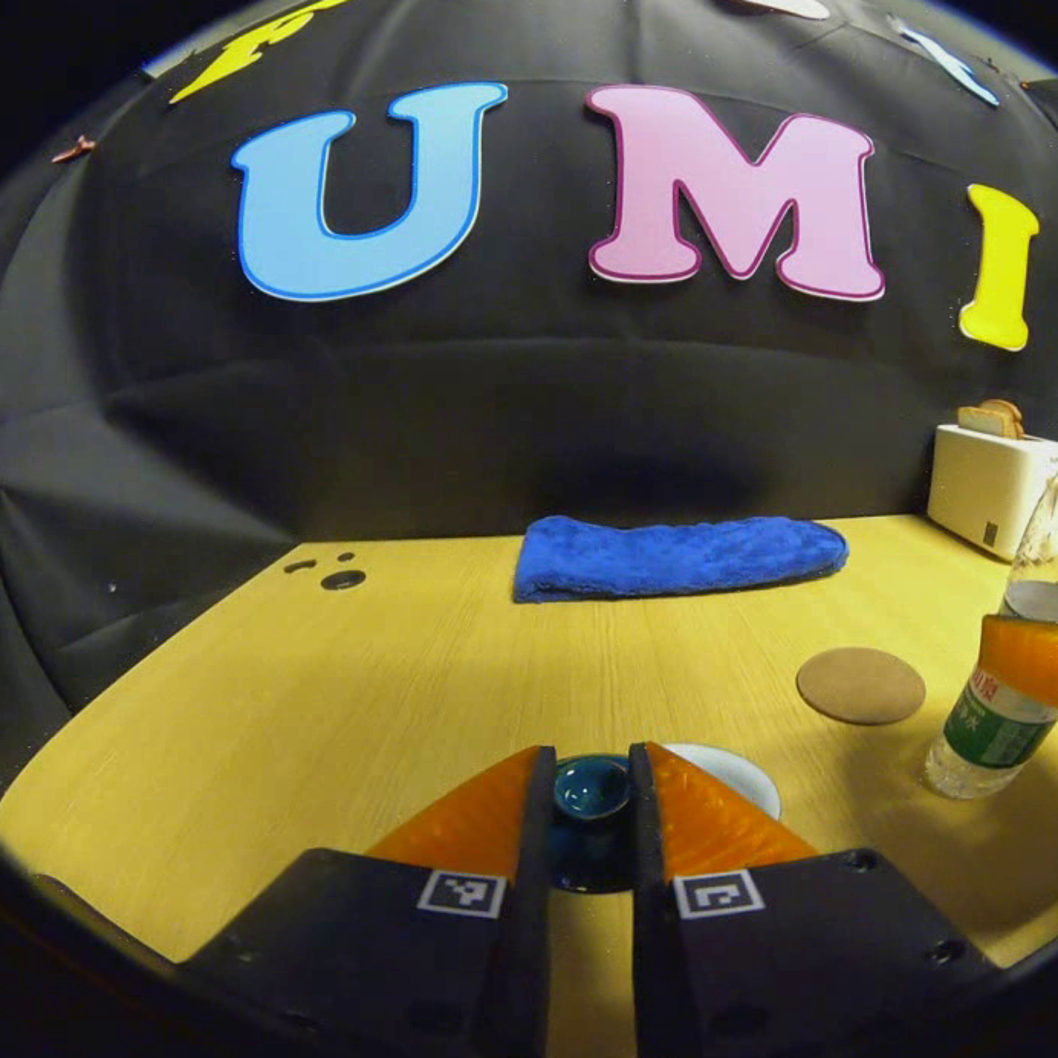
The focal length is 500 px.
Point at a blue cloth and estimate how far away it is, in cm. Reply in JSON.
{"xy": [584, 561], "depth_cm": 53.4}
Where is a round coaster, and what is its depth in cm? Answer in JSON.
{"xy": [863, 688], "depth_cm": 29.2}
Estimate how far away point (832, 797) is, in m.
0.203
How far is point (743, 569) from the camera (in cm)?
48.8
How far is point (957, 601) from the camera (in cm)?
39.6
